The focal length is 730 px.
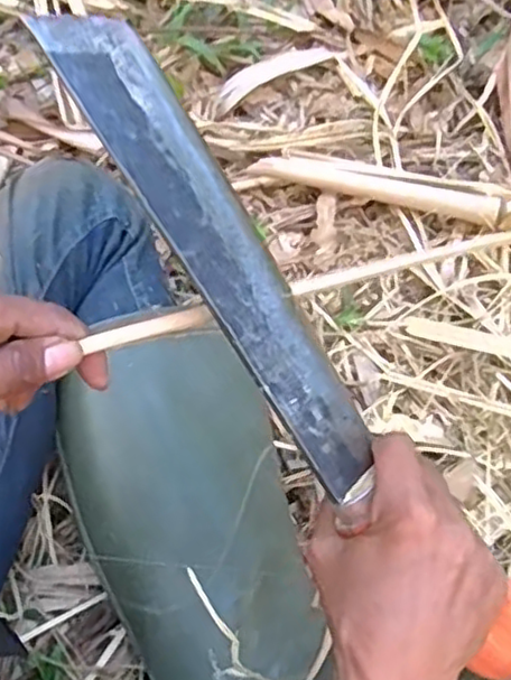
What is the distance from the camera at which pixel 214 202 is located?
0.325 metres

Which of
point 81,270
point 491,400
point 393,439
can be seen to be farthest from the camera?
point 491,400

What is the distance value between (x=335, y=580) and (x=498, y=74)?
56.7cm

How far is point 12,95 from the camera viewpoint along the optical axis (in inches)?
27.74

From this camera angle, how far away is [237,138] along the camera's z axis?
0.689 m

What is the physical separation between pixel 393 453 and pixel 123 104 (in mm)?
198

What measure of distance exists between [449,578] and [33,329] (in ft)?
0.688

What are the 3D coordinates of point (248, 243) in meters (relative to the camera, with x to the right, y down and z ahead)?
(-0.003, -0.044, 0.334)

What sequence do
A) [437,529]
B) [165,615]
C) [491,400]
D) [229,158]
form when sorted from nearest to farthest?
[437,529], [165,615], [491,400], [229,158]

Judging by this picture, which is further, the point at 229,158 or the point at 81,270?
the point at 229,158

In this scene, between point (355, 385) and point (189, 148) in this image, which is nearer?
point (189, 148)

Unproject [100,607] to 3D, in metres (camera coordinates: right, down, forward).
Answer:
(-0.106, 0.183, 0.506)

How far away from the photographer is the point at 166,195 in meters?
0.311

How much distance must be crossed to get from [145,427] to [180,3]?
480 millimetres

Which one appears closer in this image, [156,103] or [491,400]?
[156,103]

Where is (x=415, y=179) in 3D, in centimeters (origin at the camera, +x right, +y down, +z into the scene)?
(14.6, -14.6, 65.4)

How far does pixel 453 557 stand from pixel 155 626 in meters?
0.209

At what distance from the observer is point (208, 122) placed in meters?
0.692

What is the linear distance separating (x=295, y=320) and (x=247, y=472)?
0.571ft

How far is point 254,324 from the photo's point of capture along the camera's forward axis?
0.326 metres

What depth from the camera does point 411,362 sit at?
60.7 centimetres

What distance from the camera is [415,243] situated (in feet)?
2.152

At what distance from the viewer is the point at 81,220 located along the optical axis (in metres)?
0.518
